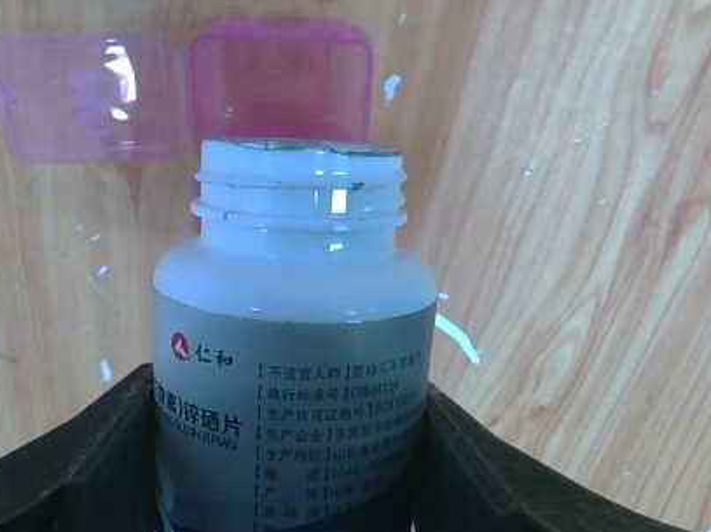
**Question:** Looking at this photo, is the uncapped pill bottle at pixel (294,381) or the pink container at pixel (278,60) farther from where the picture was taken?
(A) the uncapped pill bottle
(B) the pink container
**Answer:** B

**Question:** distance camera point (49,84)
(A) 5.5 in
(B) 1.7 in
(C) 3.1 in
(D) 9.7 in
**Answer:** A

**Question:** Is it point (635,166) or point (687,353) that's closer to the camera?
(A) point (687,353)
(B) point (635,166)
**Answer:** B

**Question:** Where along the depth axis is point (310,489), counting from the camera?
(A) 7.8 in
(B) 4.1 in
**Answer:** B

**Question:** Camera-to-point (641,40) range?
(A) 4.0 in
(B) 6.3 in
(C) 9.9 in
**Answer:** B

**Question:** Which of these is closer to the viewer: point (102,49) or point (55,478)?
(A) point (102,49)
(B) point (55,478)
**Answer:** B

